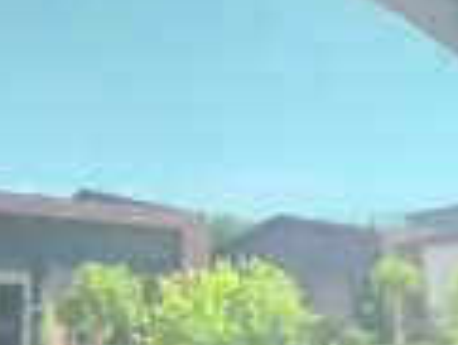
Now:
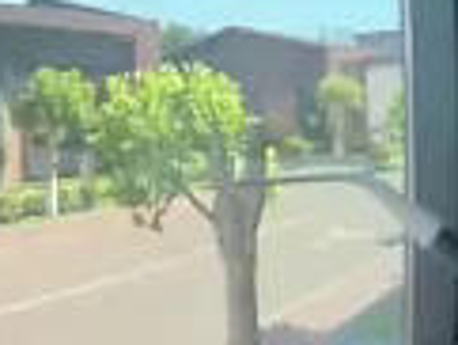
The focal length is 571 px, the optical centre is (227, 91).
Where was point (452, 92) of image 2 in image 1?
out of view
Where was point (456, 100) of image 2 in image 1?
out of view
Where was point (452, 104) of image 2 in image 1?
out of view
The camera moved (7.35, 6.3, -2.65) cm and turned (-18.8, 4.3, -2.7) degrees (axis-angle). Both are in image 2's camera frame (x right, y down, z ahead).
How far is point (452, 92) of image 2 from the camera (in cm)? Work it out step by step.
Same point in image 1: out of view, so can't triangulate
Estimated depth ~ 58.2 cm
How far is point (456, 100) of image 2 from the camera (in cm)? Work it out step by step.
Same point in image 1: out of view, so can't triangulate
Estimated depth ~ 58.1 cm
